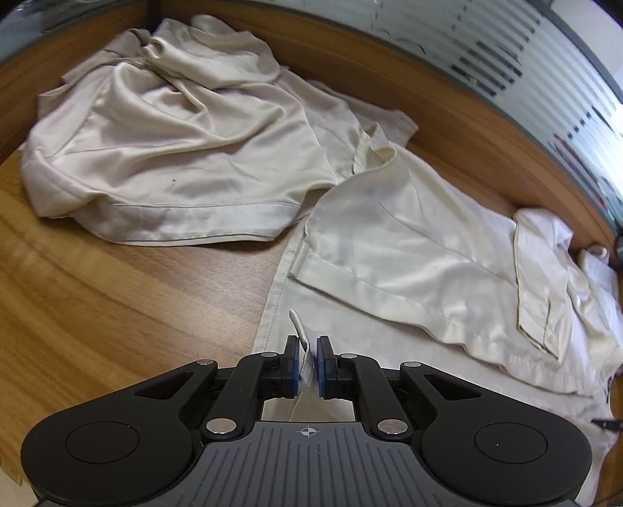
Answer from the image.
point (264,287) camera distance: 0.227 m
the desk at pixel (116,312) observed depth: 0.181 m
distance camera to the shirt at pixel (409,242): 0.295 m
